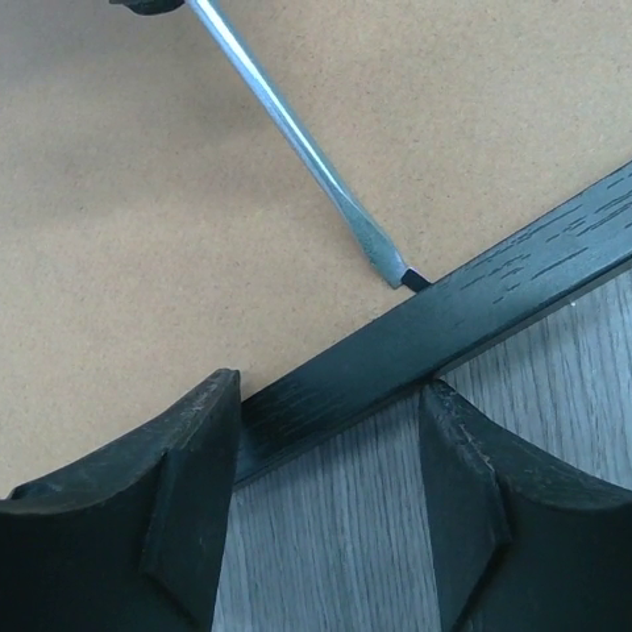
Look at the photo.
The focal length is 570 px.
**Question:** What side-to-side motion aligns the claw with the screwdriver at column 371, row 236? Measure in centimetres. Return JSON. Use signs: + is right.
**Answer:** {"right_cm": 1.1}

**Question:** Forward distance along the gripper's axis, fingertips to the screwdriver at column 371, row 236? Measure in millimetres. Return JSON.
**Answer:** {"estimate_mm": 24}

